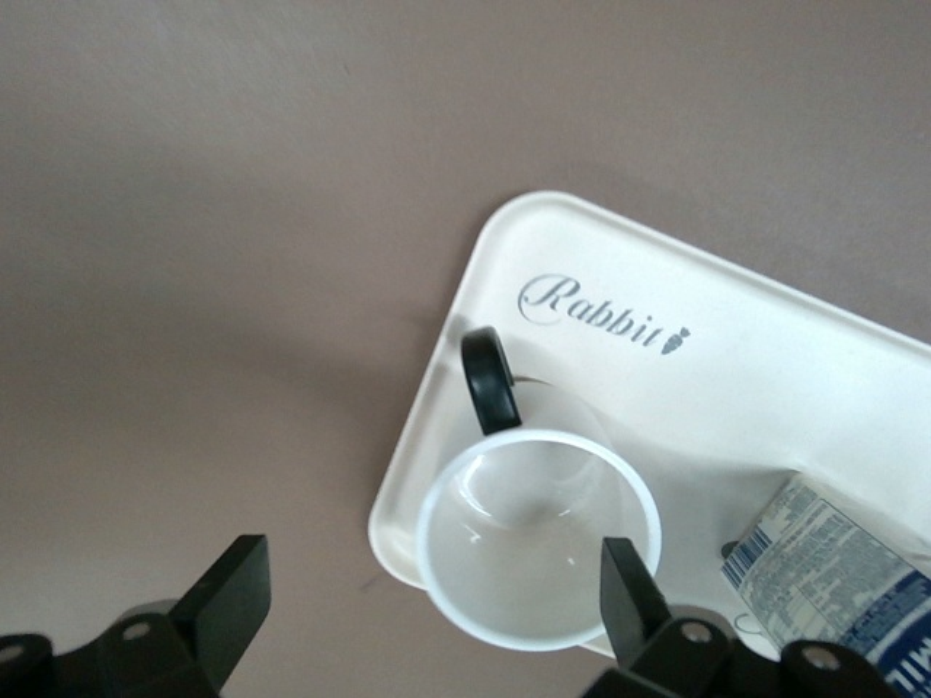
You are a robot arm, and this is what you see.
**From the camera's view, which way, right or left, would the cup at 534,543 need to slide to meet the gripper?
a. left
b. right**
a.

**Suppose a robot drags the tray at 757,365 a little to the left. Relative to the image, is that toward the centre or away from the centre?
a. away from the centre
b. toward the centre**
b.

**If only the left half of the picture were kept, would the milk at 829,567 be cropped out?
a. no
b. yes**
b.

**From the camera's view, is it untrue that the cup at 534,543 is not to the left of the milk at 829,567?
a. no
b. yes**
b.

